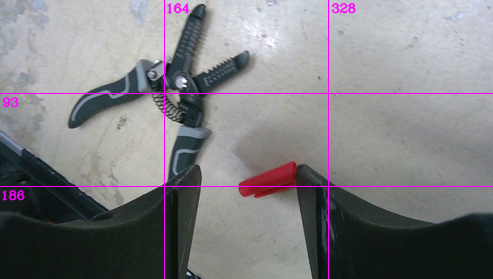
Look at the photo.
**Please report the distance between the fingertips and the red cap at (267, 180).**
18 mm

